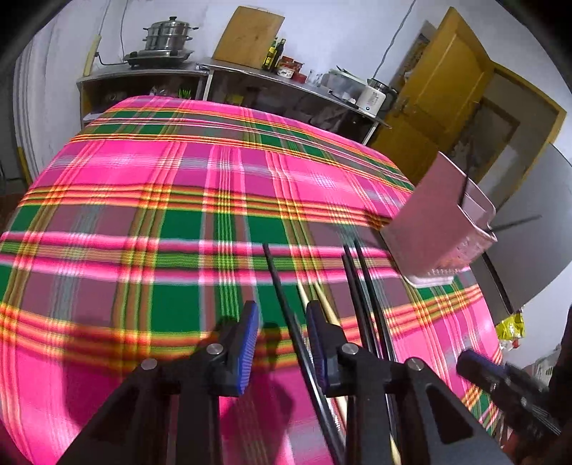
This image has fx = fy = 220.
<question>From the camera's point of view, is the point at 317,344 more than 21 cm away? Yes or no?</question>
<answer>no</answer>
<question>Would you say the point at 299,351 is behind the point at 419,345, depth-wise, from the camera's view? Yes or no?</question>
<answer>no</answer>
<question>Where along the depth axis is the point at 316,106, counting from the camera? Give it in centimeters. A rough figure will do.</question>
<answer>Depth: 129 cm.</answer>
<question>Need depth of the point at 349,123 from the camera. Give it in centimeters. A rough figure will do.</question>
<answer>The depth is 144 cm.</answer>
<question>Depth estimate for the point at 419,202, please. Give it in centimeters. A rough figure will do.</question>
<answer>23 cm from the camera.</answer>
